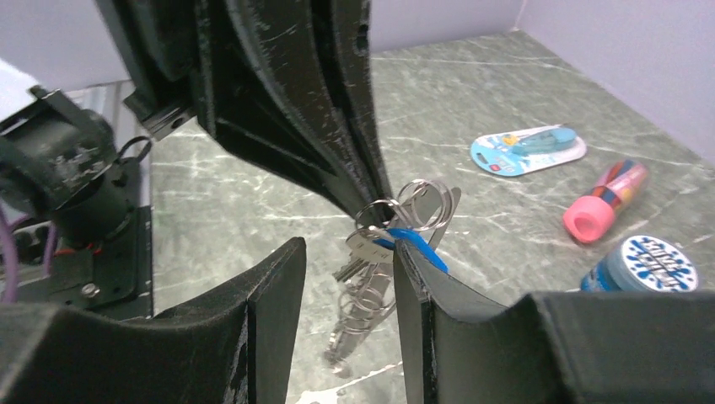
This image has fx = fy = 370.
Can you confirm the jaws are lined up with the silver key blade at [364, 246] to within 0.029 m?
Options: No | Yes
Yes
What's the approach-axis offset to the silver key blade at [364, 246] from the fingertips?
7 mm
